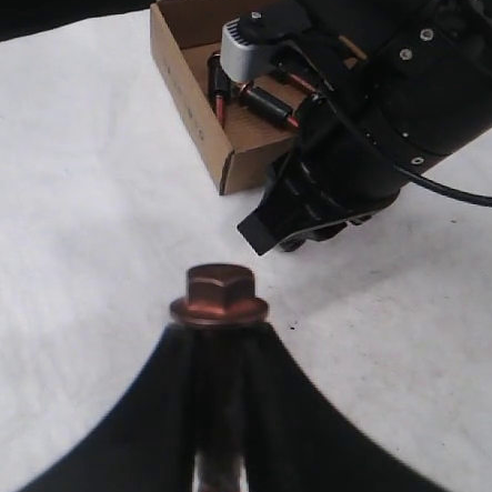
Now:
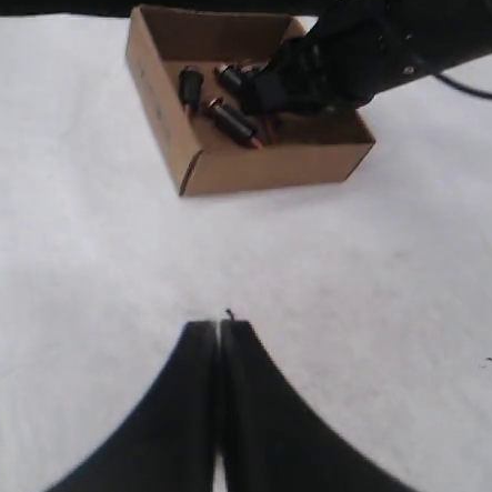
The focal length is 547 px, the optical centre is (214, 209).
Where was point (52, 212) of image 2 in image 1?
[99, 233]
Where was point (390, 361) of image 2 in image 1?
[455, 340]
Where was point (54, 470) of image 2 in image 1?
hidden
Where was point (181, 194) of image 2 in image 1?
[222, 193]
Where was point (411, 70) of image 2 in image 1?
moved
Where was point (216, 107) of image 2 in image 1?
[247, 91]
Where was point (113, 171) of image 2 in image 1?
[153, 180]
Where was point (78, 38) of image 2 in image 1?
[102, 41]
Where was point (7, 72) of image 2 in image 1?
[39, 93]
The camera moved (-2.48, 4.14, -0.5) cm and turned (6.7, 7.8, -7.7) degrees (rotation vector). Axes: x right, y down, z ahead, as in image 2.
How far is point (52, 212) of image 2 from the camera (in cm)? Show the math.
Same point in image 1: (99, 233)
Lens distortion: small
With the camera's turn undone = (99, 233) rotated by (-6.7, -7.8, 7.7) degrees = (10, 278)
Shift in y = 278 - 212 = 66 px
Pixels from centre = 278 - 209 = 69 px
Depth = (focal length × move down - pixels from centre × move ahead) / shift = (547 × 4.14 - 69 × (-0.5)) / 66 = (2264.58 - (-34.5)) / 66 = 2299.08 / 66 = 34.8 cm
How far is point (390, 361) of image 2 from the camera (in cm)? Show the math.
Same point in image 1: (455, 340)
Lens distortion: small
With the camera's turn undone = (455, 340) rotated by (-6.7, -7.8, 7.7) degrees = (355, 428)
Shift in y = 428 - 361 = 67 px
Pixels from centre = 428 - 209 = 219 px
Depth = (focal length × move down - pixels from centre × move ahead) / shift = (547 × 4.14 - 219 × (-0.5)) / 67 = (2264.58 - (-109.5)) / 67 = 2374.08 / 67 = 35.4 cm
